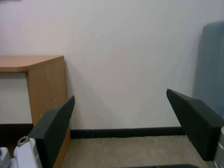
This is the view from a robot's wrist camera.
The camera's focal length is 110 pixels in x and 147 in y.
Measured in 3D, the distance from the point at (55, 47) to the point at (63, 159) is 50.9 centimeters.
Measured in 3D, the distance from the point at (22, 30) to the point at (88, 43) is 38.7 centimeters.
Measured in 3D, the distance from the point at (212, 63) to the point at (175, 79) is 19.8 centimeters.
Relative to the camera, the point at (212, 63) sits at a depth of 59.2 centimeters.
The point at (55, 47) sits 68.7 centimeters from the camera.
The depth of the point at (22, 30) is 66.2 centimeters.
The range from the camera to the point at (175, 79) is 74.3 centimeters.
